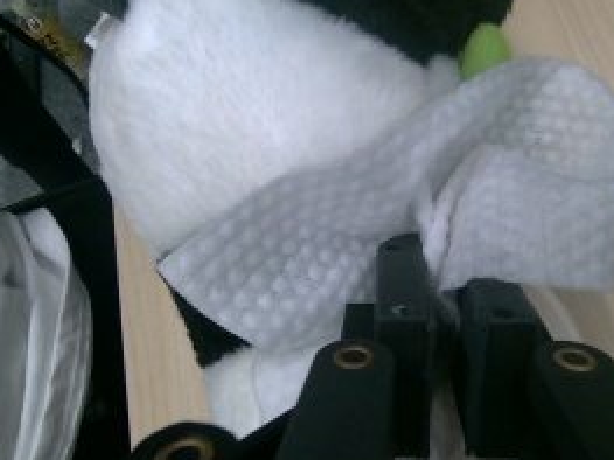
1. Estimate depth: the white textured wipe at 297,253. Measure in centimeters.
10.1 cm.
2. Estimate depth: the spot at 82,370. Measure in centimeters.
33.7 cm.
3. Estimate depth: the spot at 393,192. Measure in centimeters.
10.0 cm.
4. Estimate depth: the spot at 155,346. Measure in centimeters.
25.6 cm.
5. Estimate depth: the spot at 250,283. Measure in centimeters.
10.0 cm.
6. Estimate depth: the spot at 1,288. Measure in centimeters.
33.2 cm.
